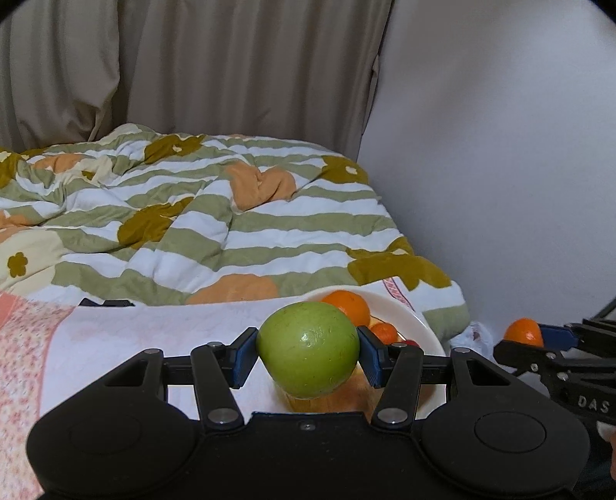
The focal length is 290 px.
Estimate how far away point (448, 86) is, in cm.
70.2
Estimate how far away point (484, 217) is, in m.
0.69
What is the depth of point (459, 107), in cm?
68.9
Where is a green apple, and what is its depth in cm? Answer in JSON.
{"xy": [307, 344], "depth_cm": 12.1}
